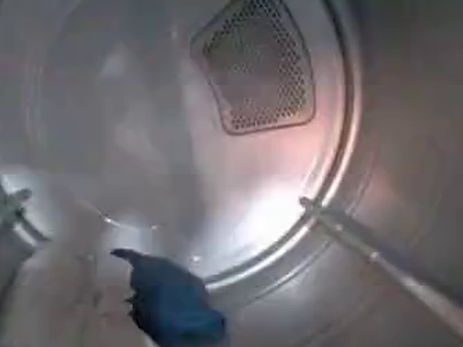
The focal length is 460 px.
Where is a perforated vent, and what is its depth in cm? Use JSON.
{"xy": [251, 55], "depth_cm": 6.5}
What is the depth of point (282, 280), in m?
0.07
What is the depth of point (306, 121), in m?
0.07
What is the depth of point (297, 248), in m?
0.07
